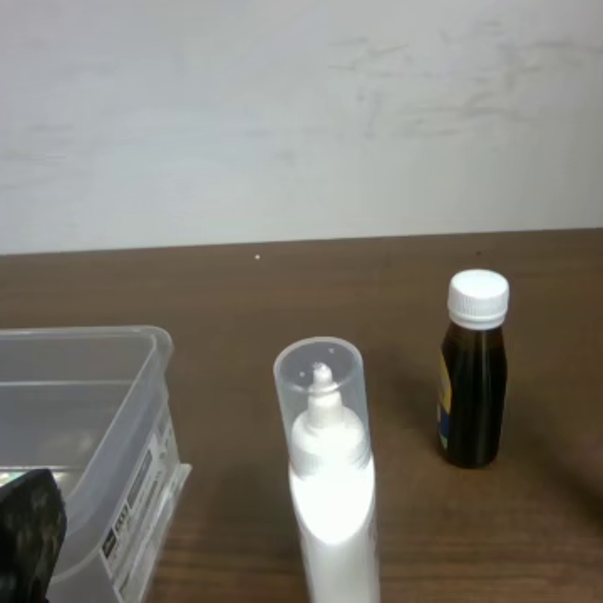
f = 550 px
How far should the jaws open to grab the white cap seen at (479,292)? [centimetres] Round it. It's about 3 cm across.
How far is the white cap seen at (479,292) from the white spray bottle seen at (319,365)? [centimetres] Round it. Looks like 12 cm.
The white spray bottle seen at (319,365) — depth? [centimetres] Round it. 18 cm, roughly.
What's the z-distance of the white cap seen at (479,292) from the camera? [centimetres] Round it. About 27 cm from the camera.
